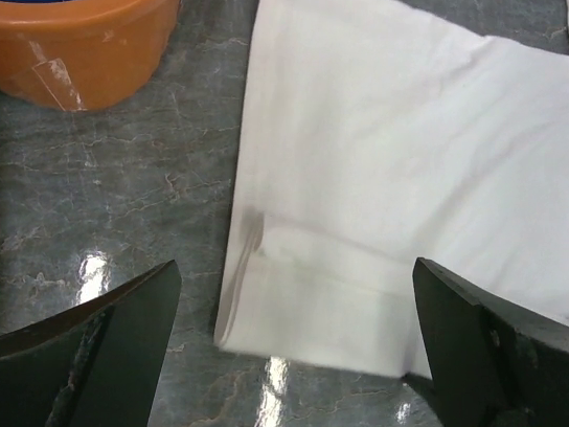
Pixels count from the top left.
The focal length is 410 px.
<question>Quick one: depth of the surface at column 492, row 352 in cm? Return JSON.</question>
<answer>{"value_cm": 8.6}</answer>
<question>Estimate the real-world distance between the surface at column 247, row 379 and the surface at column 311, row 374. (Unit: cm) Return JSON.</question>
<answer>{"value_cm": 5.5}</answer>
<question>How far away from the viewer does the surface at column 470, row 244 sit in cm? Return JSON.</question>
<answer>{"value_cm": 40.2}</answer>
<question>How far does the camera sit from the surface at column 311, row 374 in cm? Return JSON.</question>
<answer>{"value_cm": 34.3}</answer>
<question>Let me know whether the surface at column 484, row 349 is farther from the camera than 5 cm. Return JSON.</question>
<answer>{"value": true}</answer>
